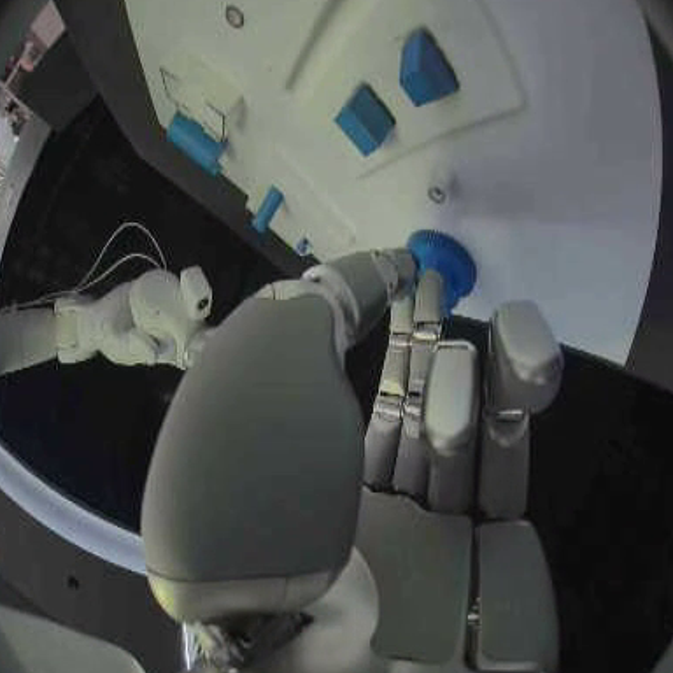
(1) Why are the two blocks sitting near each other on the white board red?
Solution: They aren't red; the two blocks on the white board are blue.
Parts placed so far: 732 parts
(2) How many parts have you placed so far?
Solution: I have placed 732 parts so far.
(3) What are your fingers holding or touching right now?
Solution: My thumb and fingertips are at a round blue piece with a toothed edge, and appear to be gripping it.
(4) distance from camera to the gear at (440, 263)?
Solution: 157 millimeters
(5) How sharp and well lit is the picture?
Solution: The picture is somewhat soft and grainy, with dim, muted lighting and deep dark areas around the pale board.
